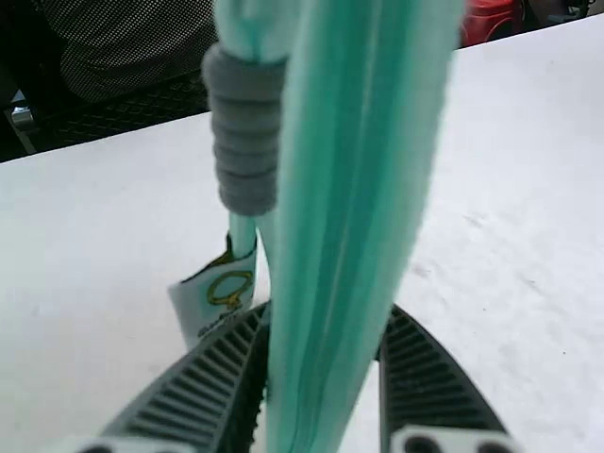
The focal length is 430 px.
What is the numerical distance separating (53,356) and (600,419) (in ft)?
0.947

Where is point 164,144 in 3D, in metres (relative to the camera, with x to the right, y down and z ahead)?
(-0.125, -0.074, 0.386)

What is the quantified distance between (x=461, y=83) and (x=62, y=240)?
405mm

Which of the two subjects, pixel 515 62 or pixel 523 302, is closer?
pixel 523 302

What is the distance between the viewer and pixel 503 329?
24.3 centimetres

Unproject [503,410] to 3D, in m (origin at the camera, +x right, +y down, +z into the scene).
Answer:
(0.099, 0.091, 0.211)

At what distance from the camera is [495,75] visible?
0.461 metres

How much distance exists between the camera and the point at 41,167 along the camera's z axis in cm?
36.7

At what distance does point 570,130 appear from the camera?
15.01 inches

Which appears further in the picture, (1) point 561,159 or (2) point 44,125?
(2) point 44,125

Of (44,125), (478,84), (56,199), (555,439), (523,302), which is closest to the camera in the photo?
(555,439)

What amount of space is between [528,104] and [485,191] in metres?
0.148

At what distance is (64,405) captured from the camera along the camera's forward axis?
0.222m

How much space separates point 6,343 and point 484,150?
0.375m

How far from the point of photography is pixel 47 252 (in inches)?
11.75

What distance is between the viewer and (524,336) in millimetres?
239

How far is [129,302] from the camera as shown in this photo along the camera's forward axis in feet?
0.874

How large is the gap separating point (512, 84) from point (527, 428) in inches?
14.28

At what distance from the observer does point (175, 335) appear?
0.249 meters

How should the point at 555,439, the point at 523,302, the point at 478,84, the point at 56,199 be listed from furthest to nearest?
the point at 478,84 → the point at 56,199 → the point at 523,302 → the point at 555,439

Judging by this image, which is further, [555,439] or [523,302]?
[523,302]

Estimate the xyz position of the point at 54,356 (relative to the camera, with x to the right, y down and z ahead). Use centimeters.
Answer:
(-14.1, 7.4, 24.2)

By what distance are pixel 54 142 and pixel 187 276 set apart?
48.8 centimetres
